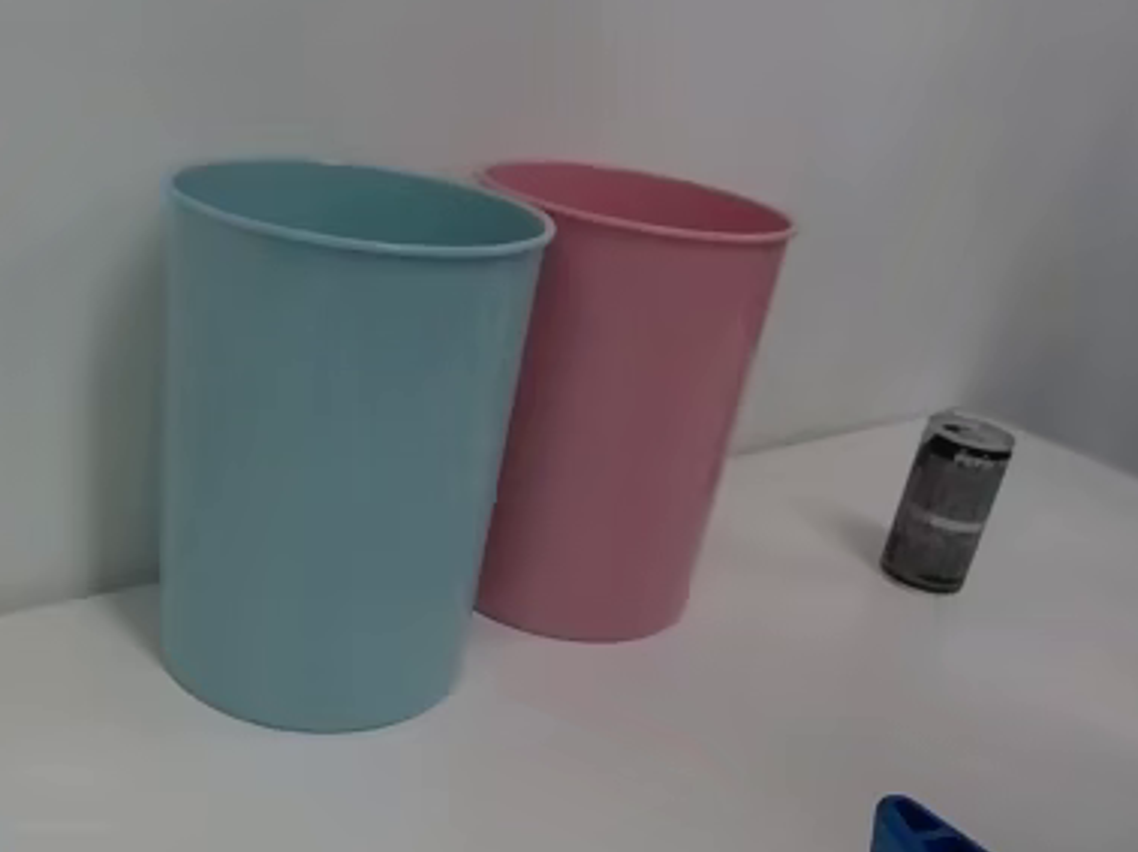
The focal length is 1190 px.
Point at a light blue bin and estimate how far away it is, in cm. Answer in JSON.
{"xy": [341, 398], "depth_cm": 44.7}
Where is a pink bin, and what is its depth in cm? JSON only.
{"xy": [645, 326], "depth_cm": 54.1}
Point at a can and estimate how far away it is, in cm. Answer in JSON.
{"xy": [943, 513], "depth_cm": 69.9}
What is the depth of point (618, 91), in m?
0.671
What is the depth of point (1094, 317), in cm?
110.9
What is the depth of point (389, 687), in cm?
51.3
